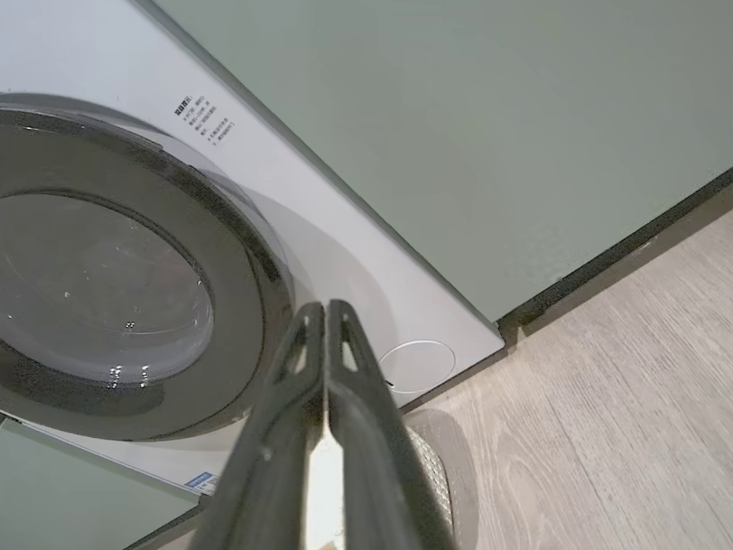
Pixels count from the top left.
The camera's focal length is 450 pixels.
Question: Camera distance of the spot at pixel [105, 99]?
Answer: 35.4 cm

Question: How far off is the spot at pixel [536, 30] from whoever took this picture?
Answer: 37.6 cm

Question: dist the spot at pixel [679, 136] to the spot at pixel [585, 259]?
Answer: 15.8 cm

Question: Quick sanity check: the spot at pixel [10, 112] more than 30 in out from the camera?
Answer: nope

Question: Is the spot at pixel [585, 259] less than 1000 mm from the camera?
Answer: yep

